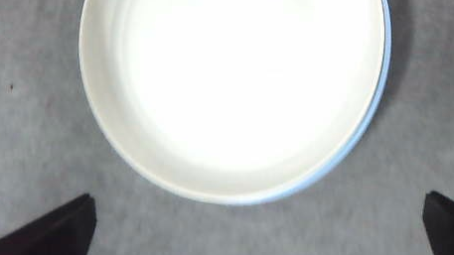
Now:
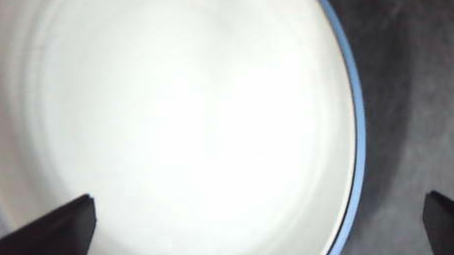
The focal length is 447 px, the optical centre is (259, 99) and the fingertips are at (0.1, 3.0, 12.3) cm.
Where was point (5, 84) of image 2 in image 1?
[103, 23]
